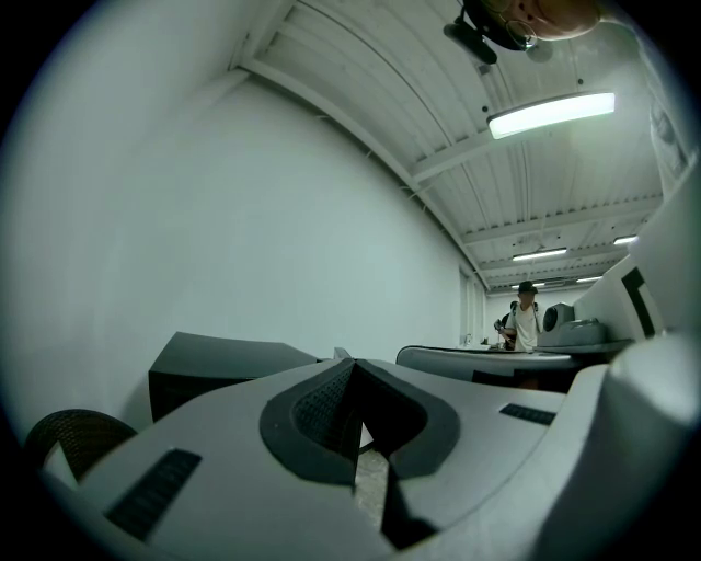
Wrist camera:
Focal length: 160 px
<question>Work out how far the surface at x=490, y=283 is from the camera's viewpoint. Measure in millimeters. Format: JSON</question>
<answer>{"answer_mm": 3763}</answer>
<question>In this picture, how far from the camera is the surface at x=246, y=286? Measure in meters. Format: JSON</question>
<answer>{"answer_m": 0.697}</answer>
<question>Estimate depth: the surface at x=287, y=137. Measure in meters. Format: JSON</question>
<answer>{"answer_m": 0.869}</answer>
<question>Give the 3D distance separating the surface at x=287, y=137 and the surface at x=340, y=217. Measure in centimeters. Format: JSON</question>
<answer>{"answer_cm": 67.9}</answer>
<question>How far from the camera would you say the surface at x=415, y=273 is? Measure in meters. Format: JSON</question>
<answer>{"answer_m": 1.730}</answer>
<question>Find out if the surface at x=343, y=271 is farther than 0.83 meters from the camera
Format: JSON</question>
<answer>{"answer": true}</answer>
